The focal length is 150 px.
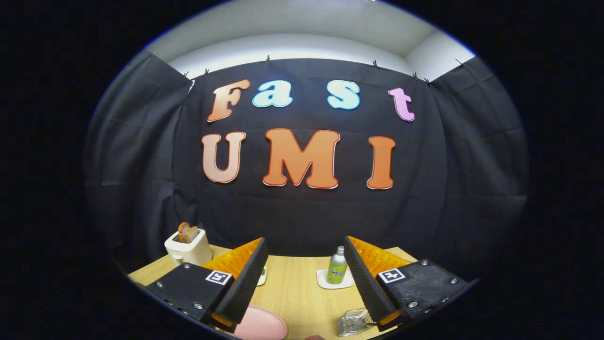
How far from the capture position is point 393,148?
698 millimetres

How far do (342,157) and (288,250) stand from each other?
0.622 meters

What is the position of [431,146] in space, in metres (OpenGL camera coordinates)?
(0.747, 0.206, -0.679)

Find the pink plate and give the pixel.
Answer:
[262, 328]

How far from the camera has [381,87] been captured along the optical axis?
689 millimetres

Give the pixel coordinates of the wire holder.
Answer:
(355, 322)

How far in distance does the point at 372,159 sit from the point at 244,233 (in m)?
0.815

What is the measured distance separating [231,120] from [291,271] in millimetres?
901

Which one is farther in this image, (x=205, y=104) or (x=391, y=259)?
(x=205, y=104)

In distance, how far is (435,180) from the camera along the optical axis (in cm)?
68.8

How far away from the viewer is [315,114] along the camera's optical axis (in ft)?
2.332

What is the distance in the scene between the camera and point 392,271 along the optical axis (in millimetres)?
64

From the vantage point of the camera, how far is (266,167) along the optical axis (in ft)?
2.410

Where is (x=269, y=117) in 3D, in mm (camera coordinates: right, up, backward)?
(-183, 343, -725)

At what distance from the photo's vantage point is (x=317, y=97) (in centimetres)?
70.8

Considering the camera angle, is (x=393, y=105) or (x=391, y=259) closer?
(x=391, y=259)

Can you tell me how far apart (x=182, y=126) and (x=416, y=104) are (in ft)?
5.136

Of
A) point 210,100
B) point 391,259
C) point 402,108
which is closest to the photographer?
point 391,259

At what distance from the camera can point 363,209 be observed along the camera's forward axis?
71.7 centimetres
